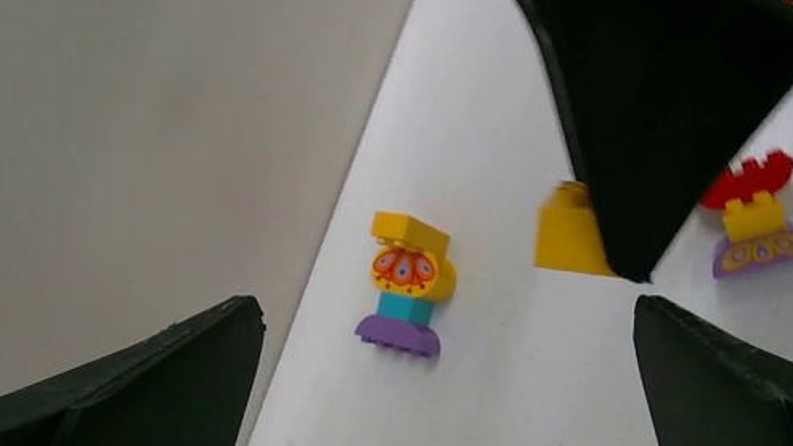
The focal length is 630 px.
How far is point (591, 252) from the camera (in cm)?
18.3
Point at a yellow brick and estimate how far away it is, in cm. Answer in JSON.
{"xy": [572, 233], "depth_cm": 18.5}
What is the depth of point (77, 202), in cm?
39.4
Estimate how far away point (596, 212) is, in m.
0.172
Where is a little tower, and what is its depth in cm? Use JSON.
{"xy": [403, 284], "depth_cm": 49.2}
